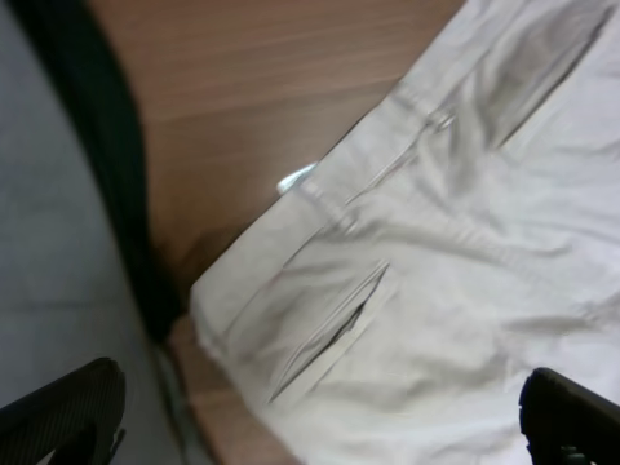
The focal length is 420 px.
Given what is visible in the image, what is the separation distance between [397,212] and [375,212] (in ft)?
0.06

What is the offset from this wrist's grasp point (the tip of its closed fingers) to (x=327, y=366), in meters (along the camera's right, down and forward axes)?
(0.012, 0.075, 0.245)

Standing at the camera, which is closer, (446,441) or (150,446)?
(150,446)

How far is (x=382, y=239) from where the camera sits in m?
0.34

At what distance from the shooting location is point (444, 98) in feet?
1.10

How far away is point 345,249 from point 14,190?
234 mm

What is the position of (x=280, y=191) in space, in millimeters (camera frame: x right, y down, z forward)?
(-22, -32, 330)

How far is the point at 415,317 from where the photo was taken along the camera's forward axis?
1.125 feet

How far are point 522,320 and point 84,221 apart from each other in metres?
0.35

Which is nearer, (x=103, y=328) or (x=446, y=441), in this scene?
(x=103, y=328)

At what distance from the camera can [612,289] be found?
353 millimetres

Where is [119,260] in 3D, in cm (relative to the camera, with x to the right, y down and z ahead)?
(-12.9, 1.9, 29.0)

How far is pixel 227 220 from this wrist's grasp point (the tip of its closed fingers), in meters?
0.25

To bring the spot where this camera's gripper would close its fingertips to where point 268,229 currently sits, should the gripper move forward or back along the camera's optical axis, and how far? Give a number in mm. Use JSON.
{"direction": "forward", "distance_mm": 236}

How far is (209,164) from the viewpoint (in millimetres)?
325

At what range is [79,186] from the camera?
0.28m

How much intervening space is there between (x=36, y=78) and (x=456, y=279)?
0.33m

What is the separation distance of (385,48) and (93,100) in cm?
21.7

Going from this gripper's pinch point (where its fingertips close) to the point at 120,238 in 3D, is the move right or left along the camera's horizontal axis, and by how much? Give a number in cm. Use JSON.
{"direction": "left", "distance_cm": 13.2}

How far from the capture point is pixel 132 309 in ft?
0.96

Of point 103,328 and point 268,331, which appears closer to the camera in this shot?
point 103,328

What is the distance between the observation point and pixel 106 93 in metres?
0.29

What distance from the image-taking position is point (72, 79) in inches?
11.27

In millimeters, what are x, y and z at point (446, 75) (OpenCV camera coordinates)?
(110, -126, 333)

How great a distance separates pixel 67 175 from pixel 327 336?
0.22 m
